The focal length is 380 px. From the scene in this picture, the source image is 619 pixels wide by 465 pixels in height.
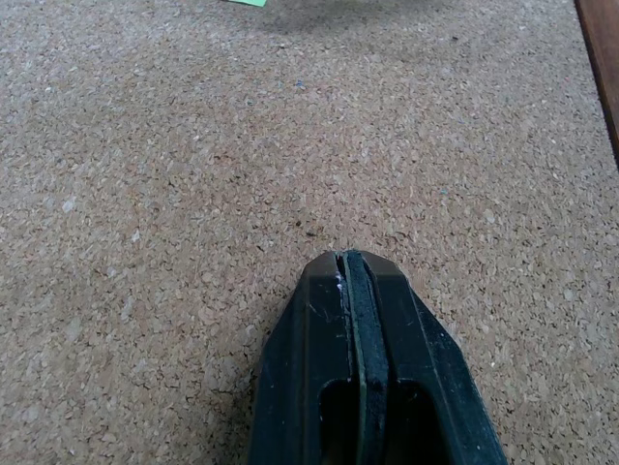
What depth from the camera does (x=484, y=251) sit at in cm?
11.2

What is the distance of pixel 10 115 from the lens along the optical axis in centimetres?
13.1

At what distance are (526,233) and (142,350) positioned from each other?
0.114 metres

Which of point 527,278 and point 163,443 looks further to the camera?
point 527,278

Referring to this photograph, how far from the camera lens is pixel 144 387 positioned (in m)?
0.091

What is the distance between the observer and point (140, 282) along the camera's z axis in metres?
0.104

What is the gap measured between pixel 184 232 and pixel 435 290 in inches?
2.90

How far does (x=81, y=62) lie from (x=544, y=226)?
0.174 meters

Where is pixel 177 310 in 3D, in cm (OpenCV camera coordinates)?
(-3.5, 2.0, 10.0)

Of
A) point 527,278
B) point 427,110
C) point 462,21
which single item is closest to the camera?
point 527,278

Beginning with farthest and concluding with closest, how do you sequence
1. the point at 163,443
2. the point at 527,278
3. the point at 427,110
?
the point at 427,110 → the point at 527,278 → the point at 163,443

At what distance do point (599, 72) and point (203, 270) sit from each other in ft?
0.559

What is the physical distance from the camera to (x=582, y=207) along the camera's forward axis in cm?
12.1

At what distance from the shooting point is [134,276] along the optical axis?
10.4cm

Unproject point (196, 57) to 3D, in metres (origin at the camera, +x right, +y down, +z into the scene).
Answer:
(-0.044, -0.068, 0.147)

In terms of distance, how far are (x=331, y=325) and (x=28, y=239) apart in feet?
0.315

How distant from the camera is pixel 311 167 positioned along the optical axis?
0.124 metres

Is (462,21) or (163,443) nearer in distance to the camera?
(163,443)

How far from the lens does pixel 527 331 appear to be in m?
0.101

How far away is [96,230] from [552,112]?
0.162 meters

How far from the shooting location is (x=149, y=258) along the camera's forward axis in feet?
0.352

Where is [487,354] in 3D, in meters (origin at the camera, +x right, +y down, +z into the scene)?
(0.046, 0.031, 0.098)

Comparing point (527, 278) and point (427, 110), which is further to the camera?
point (427, 110)
